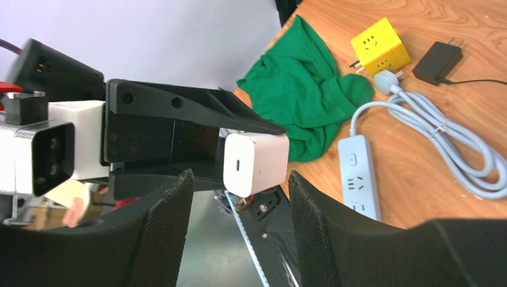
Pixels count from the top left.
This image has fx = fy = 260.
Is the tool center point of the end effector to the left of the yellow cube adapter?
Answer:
yes
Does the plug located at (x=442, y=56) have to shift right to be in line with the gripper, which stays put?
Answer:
no
